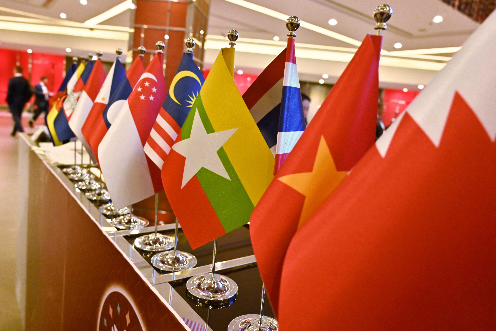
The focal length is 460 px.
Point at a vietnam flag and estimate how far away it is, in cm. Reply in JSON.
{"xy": [317, 162], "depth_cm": 35.0}
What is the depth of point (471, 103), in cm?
28.8
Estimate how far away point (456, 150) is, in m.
0.29
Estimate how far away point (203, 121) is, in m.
0.46
